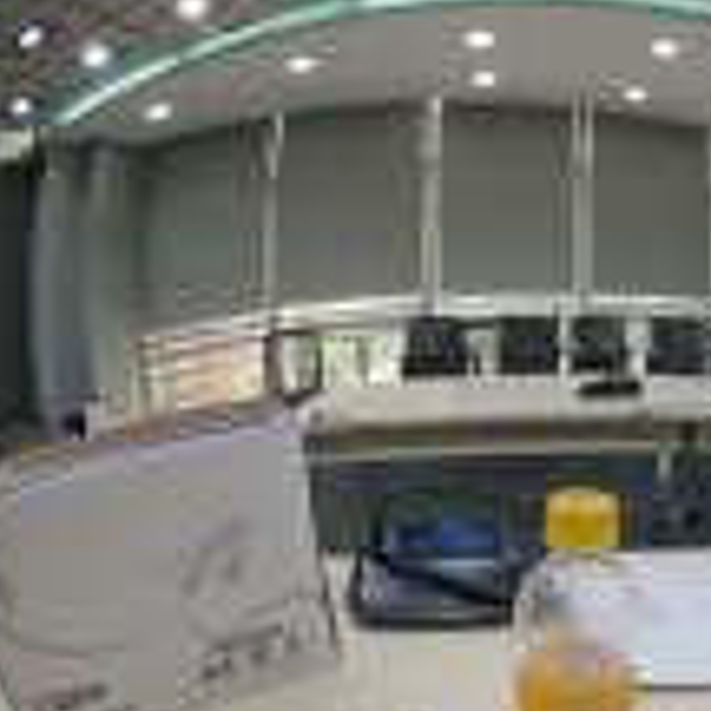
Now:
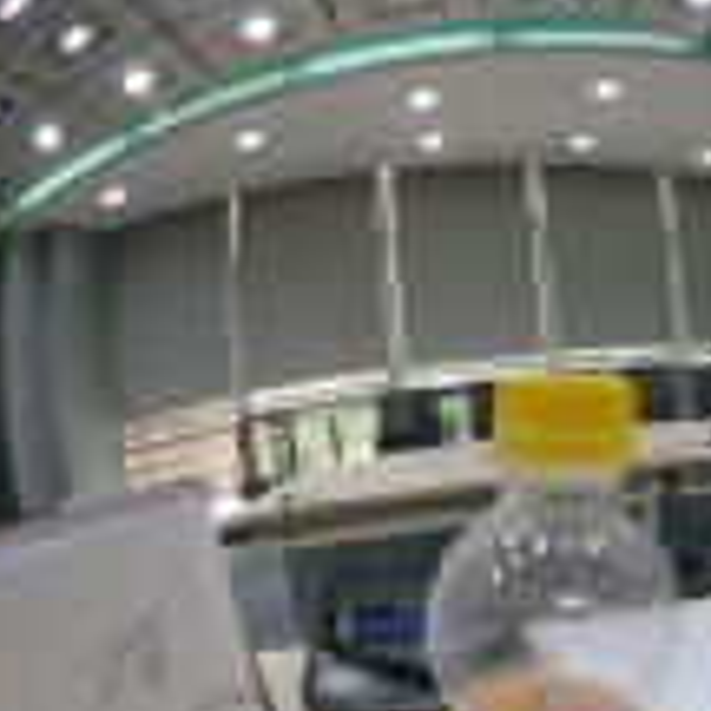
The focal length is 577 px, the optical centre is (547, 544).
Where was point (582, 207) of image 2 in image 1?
[629, 156]
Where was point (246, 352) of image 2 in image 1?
[280, 268]
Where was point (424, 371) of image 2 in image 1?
[456, 300]
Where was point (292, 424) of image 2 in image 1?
[319, 340]
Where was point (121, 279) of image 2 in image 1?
[159, 191]
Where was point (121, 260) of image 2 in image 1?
[160, 172]
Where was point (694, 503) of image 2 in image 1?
[708, 459]
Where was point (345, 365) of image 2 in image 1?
[377, 287]
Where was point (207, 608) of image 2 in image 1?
[288, 517]
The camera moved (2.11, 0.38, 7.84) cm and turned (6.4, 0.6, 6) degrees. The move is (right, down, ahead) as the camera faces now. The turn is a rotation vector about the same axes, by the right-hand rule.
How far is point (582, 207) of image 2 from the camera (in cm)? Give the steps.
In image 1: (629, 156)
Lens distortion: too large to triangulate
Depth: about 477.8 cm
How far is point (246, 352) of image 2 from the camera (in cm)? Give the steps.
In image 1: (280, 268)
Lens distortion: too large to triangulate
Depth: about 424.5 cm
